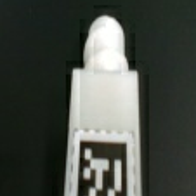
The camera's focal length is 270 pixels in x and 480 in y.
[INFO] the surface at x=44, y=4-the white leg at pixel x=103, y=169 closer to camera: The white leg at pixel x=103, y=169.
[INFO] range to the surface at x=75, y=4: 7.3 inches.
[INFO] the surface at x=170, y=99 distance from lens: 6.2 inches.
[INFO] Distance (the white leg at pixel x=103, y=169, the surface at x=143, y=115): 2.1 inches.
[INFO] the surface at x=177, y=63 depth from viewpoint: 6.6 inches.
[INFO] 3D dist the surface at x=75, y=4 to the surface at x=170, y=99: 2.9 inches.
